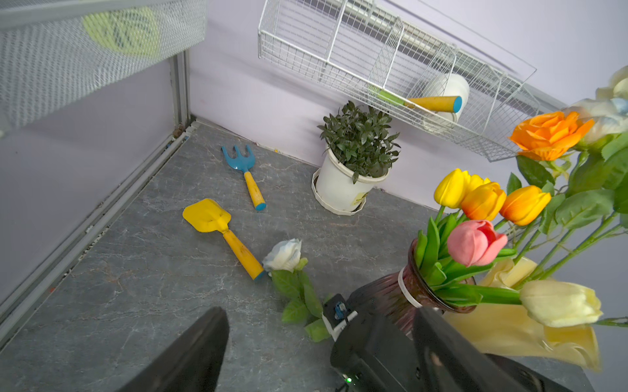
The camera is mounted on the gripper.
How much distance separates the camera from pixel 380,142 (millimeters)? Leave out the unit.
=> 511
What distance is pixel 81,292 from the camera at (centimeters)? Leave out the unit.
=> 31.2
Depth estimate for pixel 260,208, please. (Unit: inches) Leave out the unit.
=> 19.7
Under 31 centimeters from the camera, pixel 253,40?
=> no
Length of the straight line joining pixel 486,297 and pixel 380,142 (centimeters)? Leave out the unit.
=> 35.0
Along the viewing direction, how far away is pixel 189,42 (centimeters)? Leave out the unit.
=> 28.7
